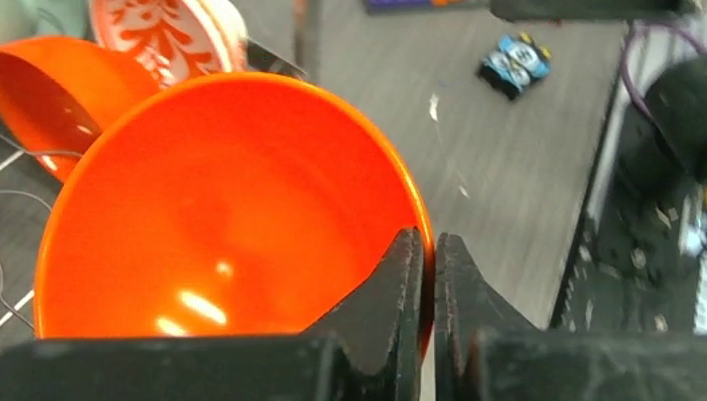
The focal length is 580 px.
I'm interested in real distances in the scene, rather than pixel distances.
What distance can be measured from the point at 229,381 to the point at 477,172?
1.519ft

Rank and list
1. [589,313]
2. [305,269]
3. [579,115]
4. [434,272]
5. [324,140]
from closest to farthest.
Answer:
[434,272] < [324,140] < [305,269] < [589,313] < [579,115]

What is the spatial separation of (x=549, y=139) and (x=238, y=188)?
0.386 m

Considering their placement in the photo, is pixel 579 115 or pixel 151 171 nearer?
pixel 151 171

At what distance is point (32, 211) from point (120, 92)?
14.5 cm

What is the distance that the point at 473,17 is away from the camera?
57.4cm

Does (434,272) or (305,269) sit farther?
(305,269)

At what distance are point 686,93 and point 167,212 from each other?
0.358 metres

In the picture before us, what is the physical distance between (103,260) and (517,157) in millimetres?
383

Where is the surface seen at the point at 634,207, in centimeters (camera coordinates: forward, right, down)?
(46.7, 24.1, 0.6)

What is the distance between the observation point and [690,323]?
429mm

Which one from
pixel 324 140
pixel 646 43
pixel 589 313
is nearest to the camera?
pixel 324 140

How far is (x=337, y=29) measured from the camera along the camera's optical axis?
1.787 feet

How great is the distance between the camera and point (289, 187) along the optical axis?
19.0cm

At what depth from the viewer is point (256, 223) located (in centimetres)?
19.5

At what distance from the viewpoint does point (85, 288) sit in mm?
181

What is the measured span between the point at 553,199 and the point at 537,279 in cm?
7.8

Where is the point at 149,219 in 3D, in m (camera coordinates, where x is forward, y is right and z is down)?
(0.190, -0.062, 0.005)

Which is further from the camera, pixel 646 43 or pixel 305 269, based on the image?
pixel 646 43

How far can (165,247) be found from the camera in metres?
0.193

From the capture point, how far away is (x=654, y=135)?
1.431 ft

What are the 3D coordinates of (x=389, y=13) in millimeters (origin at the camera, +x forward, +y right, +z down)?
(562, 36, -185)

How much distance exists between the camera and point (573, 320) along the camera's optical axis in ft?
1.392
